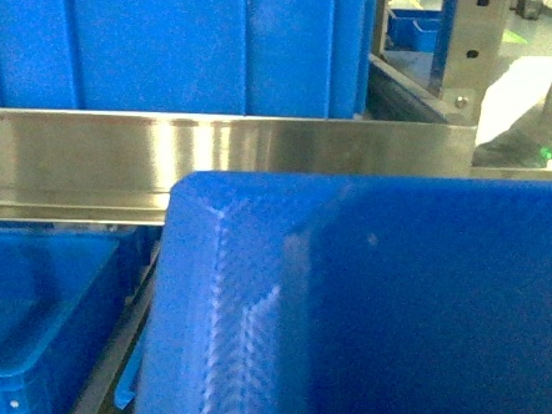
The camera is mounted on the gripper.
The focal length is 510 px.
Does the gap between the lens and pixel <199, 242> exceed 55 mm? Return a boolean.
True
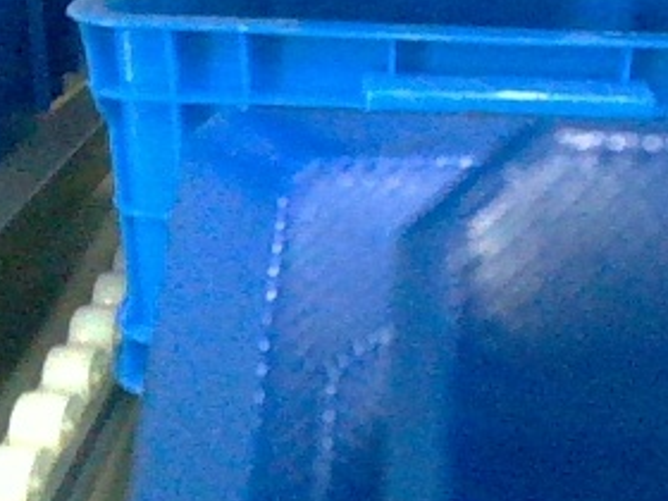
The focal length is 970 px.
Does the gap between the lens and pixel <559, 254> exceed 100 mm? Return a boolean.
False
